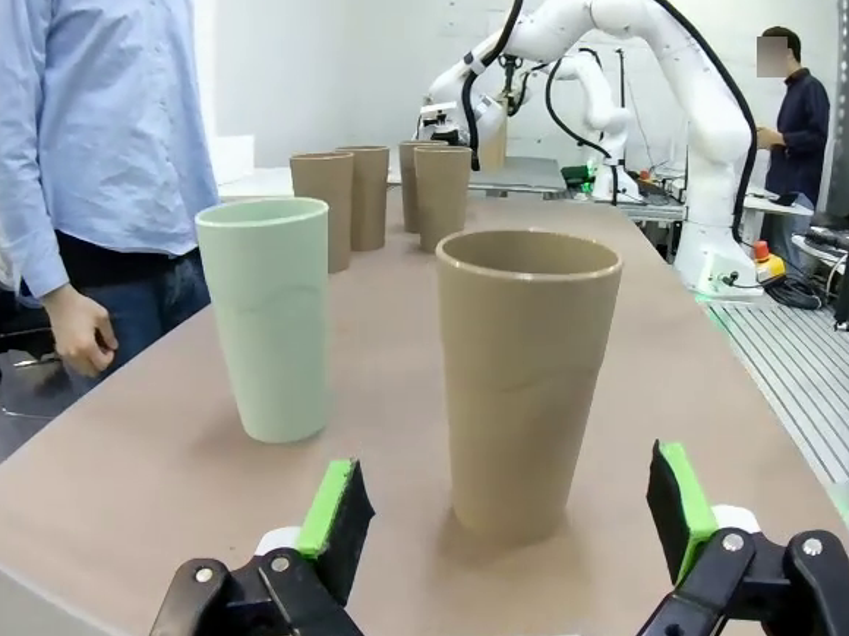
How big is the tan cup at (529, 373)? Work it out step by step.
Actual size ≈ 17.2 cm
Opposite edges: (529, 231), (529, 541)
Size in the image = 541 - 231 = 310 px
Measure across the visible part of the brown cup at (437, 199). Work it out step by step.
Actual size ≈ 7.3 cm
Opposite edges: (417, 199), (466, 199)
Size in the image = 466 - 417 = 49 px
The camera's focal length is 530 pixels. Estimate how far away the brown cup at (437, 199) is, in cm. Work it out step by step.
Depth = focal length × actual size / size in the image = 530 × 7.3 / 49 = 79.0 cm
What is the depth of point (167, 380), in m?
0.43
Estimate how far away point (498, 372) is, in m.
0.23
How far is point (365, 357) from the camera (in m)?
0.49
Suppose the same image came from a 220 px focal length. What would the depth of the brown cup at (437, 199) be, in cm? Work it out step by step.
Depth = focal length × actual size / size in the image = 220 × 7.3 / 49 = 32.8 cm
